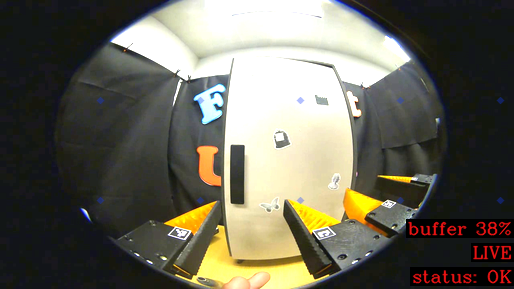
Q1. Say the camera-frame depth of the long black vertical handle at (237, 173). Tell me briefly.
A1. About 277 mm.

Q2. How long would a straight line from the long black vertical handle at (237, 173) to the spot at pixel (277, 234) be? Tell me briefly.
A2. Looks like 213 mm.

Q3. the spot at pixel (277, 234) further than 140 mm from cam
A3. yes

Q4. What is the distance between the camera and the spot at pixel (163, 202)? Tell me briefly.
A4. Roughly 632 mm from the viewpoint.

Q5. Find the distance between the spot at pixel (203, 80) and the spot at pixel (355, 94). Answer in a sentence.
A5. It comes to 1300 mm.

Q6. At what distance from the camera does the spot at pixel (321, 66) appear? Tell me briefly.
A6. Close to 311 mm.

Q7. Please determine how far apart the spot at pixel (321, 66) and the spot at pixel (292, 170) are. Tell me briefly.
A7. Roughly 398 mm in a straight line.

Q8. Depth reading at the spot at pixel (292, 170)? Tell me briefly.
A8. Looks like 273 mm.

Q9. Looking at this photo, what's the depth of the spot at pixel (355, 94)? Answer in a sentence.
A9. Its depth is about 774 mm.

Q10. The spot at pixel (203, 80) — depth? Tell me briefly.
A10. Approximately 880 mm.

